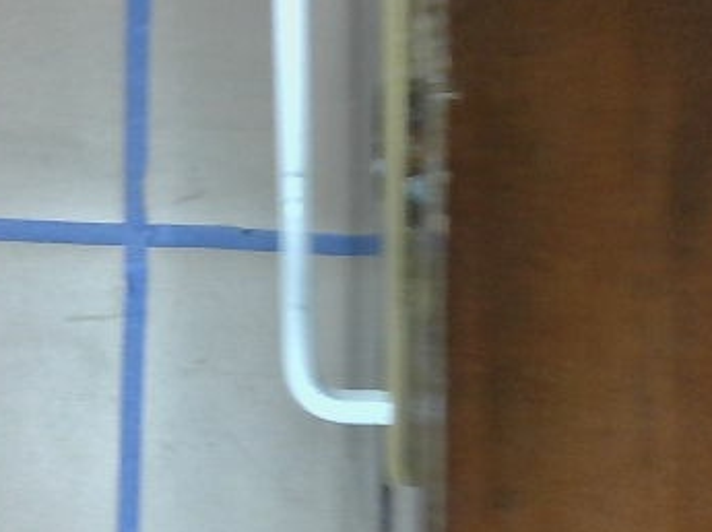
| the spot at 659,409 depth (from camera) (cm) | 24.9 |
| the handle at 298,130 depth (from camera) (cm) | 36.8 |
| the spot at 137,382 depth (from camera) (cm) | 37.8 |
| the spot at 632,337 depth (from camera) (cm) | 24.5 |
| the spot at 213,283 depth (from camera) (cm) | 37.5 |
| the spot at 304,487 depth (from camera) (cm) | 39.8 |
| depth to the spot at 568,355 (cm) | 24.4 |
